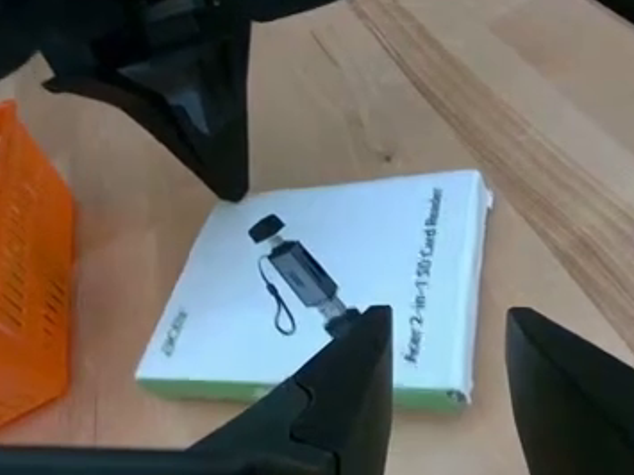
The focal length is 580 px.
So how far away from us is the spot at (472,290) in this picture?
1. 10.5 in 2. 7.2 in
2. 7.2 in
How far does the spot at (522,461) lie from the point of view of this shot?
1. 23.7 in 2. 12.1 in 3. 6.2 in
3. 6.2 in
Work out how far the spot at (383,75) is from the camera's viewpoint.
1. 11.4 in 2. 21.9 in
1. 11.4 in
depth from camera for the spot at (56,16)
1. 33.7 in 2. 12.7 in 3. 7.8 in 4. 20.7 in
3. 7.8 in
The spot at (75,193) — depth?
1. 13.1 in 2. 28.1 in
1. 13.1 in
